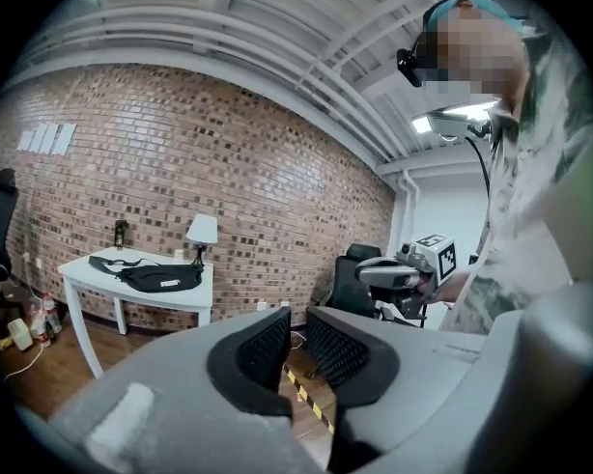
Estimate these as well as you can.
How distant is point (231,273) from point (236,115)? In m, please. My estimate is 1.351 metres.
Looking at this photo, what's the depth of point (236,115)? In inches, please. That's 38.1 inches.
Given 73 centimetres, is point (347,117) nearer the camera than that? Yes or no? no
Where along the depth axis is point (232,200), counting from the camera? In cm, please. About 107.3 centimetres from the camera.
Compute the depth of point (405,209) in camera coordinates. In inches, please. Looks like 85.1 inches.
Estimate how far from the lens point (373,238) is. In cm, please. The depth is 218.7 centimetres.
